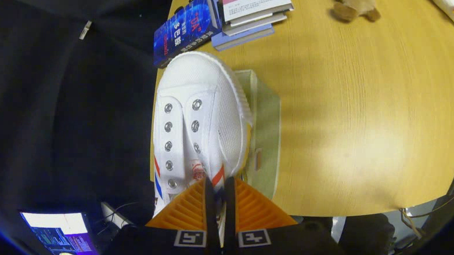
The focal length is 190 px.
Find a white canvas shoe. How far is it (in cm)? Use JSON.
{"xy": [193, 114], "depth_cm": 14.4}
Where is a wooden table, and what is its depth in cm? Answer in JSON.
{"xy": [368, 109], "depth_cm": 30.5}
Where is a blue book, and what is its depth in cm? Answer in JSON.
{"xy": [186, 31], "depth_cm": 53.3}
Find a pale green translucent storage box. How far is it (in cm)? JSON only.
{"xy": [265, 131], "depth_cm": 29.9}
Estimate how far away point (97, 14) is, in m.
0.739
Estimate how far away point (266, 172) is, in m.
0.307
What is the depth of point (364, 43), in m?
0.319
